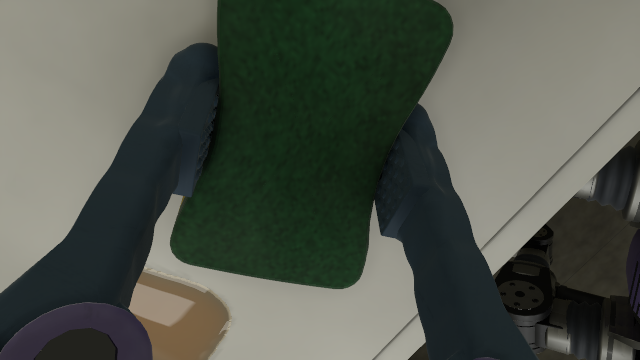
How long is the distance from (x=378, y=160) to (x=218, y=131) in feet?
0.154

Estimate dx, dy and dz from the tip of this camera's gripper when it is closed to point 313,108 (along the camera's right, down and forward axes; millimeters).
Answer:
(4, 1, -19)

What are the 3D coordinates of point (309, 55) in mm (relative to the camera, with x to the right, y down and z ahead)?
(-3, -33, 109)

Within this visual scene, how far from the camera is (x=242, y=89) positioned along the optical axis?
10.9 cm

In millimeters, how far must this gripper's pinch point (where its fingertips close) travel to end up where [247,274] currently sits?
55

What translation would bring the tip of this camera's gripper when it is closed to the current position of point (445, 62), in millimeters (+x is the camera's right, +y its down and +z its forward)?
(57, -27, 32)

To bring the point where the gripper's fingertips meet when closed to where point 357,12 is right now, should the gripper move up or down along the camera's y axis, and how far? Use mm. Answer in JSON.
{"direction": "up", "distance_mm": 22}

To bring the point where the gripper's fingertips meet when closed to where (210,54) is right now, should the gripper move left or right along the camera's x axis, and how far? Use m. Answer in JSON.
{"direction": "left", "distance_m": 0.025}

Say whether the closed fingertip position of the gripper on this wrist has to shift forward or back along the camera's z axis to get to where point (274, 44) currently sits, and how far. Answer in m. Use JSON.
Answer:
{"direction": "back", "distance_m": 0.028}

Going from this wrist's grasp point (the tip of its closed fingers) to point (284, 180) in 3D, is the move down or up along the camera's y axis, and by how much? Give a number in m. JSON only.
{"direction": "down", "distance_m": 0.021}

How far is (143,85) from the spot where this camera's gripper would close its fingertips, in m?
0.067

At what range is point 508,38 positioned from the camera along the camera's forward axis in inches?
6.51

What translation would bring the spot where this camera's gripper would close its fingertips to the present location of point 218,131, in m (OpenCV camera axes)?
(-0.022, 0.008, -0.021)

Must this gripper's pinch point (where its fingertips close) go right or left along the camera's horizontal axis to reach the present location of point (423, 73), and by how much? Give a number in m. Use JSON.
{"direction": "right", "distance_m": 0.035}

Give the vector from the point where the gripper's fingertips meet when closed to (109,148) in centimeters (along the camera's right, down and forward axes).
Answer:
(-7.9, 0.9, 2.9)

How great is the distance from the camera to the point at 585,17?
0.544 ft

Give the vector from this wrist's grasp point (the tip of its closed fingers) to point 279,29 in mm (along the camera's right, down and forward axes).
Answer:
(-5, -18, -29)

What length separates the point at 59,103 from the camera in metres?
0.155

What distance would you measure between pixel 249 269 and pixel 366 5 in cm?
8.7

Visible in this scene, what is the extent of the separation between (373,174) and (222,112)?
0.048 metres
